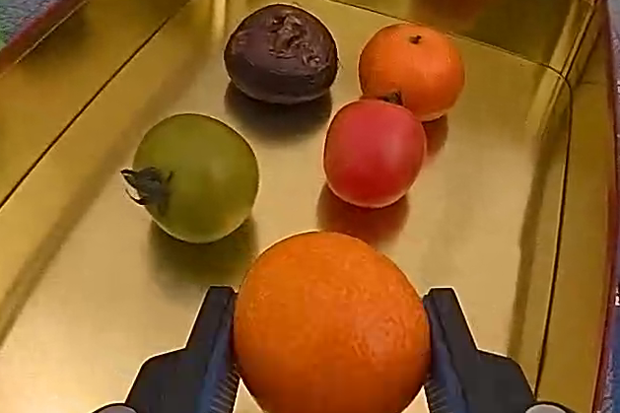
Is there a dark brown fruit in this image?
yes

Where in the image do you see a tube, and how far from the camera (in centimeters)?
There isn't a tube in this view.

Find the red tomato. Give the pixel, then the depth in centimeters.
<373, 152>, 18cm

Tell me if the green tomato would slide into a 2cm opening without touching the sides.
no

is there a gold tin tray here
yes

